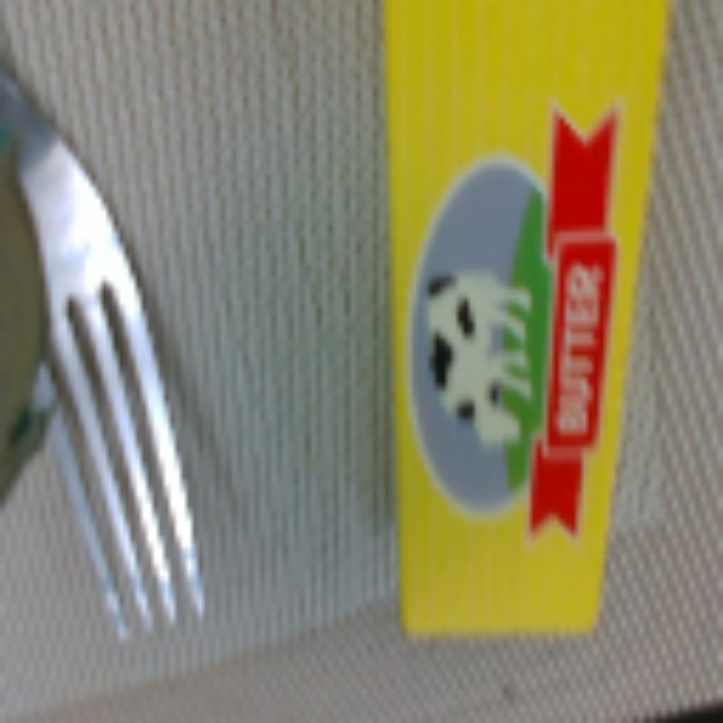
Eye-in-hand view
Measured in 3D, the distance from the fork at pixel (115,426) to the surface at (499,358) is 3 in.
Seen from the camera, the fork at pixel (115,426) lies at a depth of 5 in.
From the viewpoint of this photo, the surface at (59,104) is 5 in away.
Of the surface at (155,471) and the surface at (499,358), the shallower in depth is the surface at (499,358).
